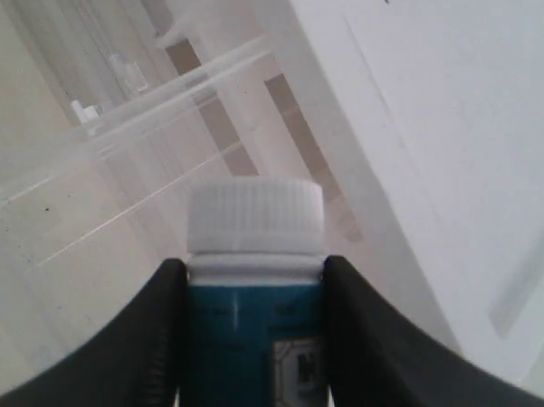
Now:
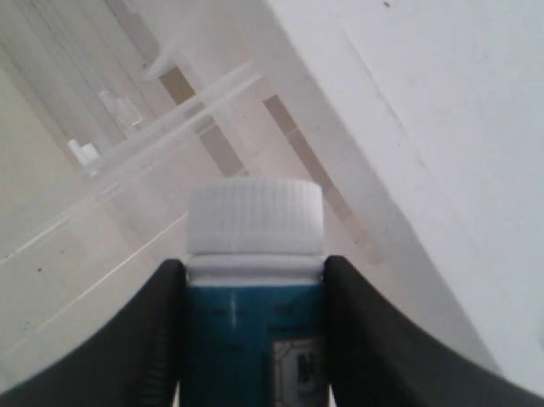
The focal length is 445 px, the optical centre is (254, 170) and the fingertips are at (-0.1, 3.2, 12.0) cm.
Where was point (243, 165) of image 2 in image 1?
[238, 138]
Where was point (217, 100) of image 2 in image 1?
[221, 73]
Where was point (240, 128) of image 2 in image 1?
[239, 103]
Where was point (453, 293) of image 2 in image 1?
[427, 278]
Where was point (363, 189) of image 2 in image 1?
[353, 170]
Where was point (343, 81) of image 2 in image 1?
[342, 66]
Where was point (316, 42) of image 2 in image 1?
[322, 28]
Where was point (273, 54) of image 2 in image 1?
[282, 35]
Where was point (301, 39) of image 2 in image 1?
[310, 24]
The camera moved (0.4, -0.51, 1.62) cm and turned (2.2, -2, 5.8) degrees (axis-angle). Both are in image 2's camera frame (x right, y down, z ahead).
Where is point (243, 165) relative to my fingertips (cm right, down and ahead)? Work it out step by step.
Match in image 1: (238, 138)
Lens distortion: small
Corrected for the turn = (238, 138) rotated by (-2.2, 2, -5.8) degrees = (251, 156)
Shift in y = 156 - 165 = -9 px, too small to triangulate
Estimated depth ~ 19.7 cm
Right of the camera = (x - centre x) * depth / focal length = (243 - 254) * 19.7 / 445 = -0.5 cm
Down from the camera = (y - centre y) * depth / focal length = (165 - 170) * 19.7 / 445 = -0.2 cm
From the fingertips = (right, down, depth) - fingertips = (-0.5, -0.2, 19.7) - (-0.1, 3.2, 12.0) = (-0.4, -3.4, 7.7) cm
Would closing now pinch that exact spot? no
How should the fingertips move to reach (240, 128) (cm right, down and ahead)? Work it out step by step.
Match in image 1: (239, 103)
Lens distortion: small
Corrected for the turn = (239, 103) rotated by (-2.2, 2, -5.8) degrees = (249, 121)
Shift in x = 249 - 240 = 9 px, too small to triangulate
Estimated depth ~ 18.7 cm
Right of the camera = (x - centre x) * depth / focal length = (240 - 254) * 18.7 / 445 = -0.6 cm
Down from the camera = (y - centre y) * depth / focal length = (128 - 170) * 18.7 / 445 = -1.8 cm
From the fingertips = (right, down, depth) - fingertips = (-0.6, -1.8, 18.7) - (-0.1, 3.2, 12.0) = (-0.5, -5.0, 6.7) cm
Would closing now pinch that exact spot? no
